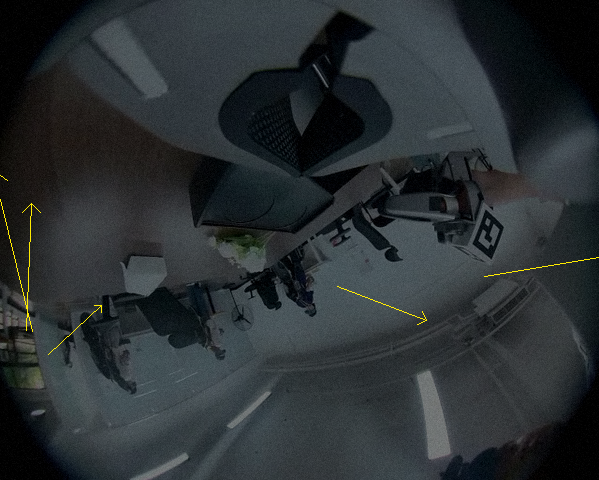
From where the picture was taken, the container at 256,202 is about 8 inches away.
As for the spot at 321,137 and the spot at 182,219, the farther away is the spot at 182,219.
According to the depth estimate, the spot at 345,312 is 110 inches from the camera.
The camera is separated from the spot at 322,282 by 120 inches.
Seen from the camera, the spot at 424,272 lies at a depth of 84 inches.
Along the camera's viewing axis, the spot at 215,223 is 8 inches out.
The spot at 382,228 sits 99 inches from the camera.
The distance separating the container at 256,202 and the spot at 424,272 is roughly 124 inches.
